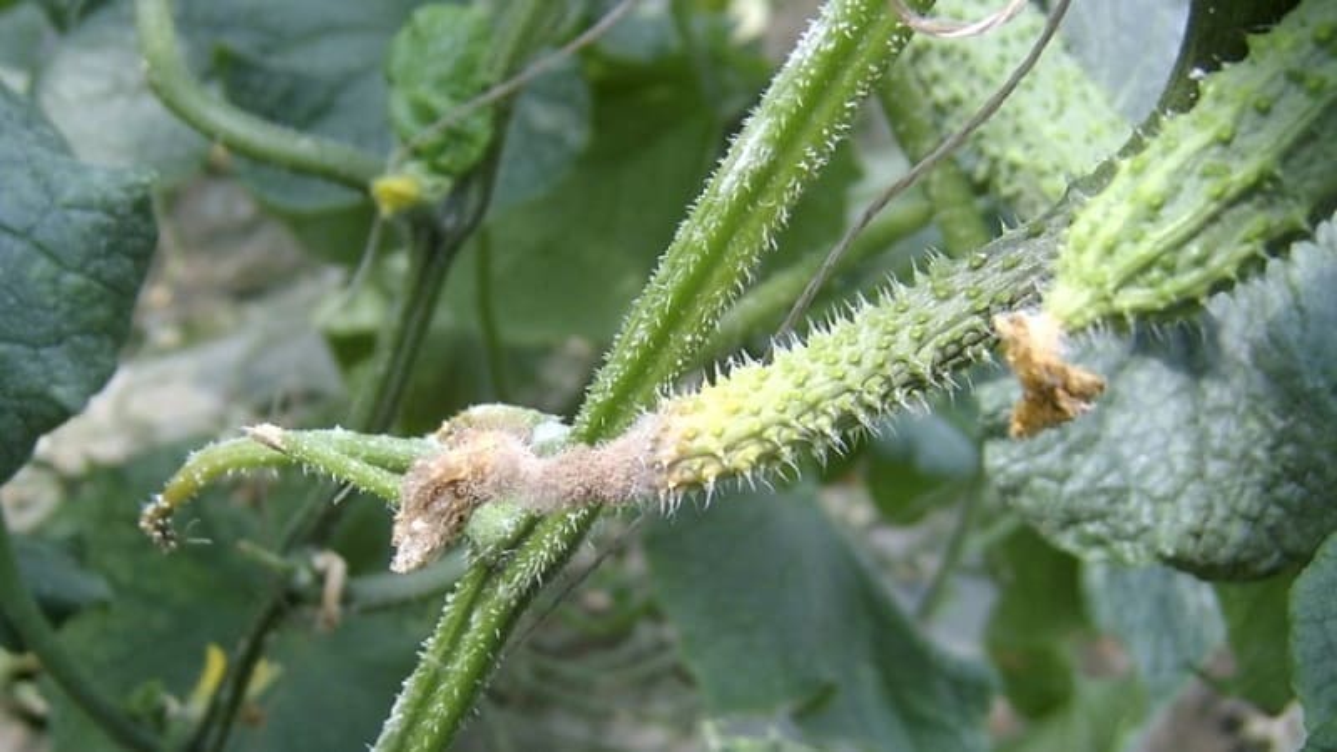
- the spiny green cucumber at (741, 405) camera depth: 13.9 inches
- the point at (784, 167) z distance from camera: 14.6 inches
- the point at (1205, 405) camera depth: 17.6 inches
